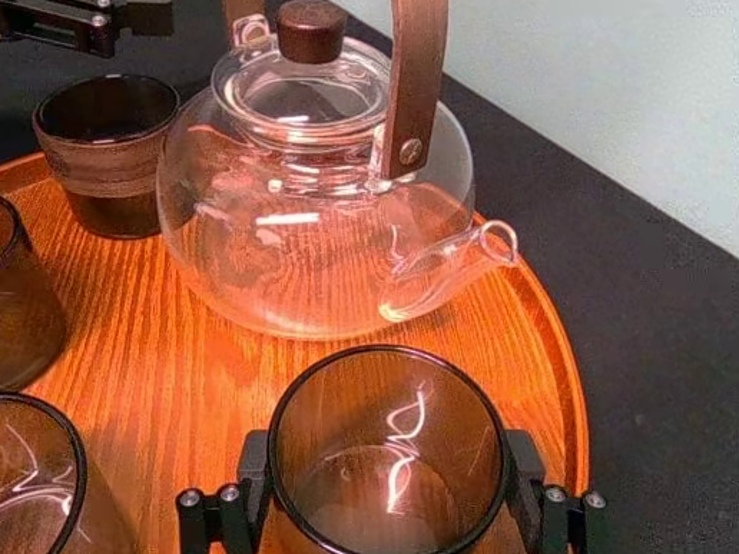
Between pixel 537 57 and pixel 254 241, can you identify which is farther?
pixel 537 57

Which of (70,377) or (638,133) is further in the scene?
(638,133)

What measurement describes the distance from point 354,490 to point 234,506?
0.060 meters

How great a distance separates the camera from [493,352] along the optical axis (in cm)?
24.9

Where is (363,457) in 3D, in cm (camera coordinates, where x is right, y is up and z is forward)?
(-0.2, -6.5, 20.2)

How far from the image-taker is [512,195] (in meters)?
0.340

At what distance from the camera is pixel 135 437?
8.35 inches

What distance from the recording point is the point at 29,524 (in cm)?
18.7

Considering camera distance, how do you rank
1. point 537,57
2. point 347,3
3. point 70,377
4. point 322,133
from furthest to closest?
1. point 347,3
2. point 537,57
3. point 70,377
4. point 322,133

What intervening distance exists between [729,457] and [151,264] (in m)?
0.269

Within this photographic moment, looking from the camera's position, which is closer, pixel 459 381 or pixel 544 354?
pixel 459 381

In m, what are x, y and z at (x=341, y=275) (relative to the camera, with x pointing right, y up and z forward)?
(-0.011, 0.001, 0.214)

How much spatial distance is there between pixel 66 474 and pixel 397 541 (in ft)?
0.381

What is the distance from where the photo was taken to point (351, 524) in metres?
0.191

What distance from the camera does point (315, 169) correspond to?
0.671ft

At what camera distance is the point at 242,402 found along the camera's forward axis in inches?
8.86

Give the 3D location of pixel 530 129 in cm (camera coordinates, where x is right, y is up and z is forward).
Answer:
(11.4, 10.4, 39.7)

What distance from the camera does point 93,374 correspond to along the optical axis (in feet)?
0.758

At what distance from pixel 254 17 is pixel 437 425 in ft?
0.626

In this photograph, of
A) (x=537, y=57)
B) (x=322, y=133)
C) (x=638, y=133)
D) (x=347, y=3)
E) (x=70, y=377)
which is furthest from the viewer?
(x=347, y=3)

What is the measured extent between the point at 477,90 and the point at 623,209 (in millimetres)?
164

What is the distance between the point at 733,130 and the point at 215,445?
11.68 inches

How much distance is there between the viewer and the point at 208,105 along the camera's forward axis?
23.2 centimetres
